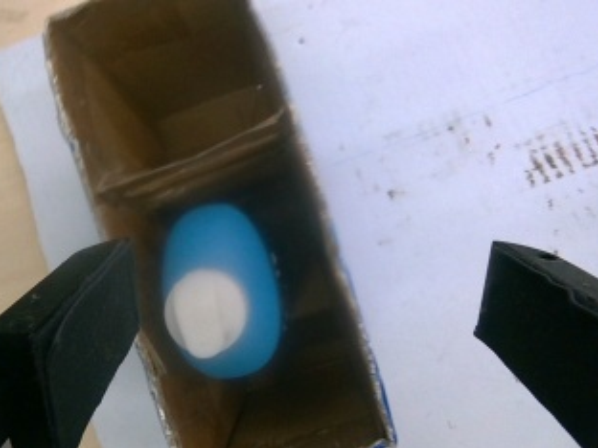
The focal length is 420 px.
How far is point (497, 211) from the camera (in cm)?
34.8
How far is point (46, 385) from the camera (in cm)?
6.2
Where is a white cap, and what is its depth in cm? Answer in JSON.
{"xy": [206, 303], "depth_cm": 15.9}
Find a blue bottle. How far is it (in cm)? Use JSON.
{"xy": [219, 282], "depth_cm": 16.5}
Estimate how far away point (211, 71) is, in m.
0.311
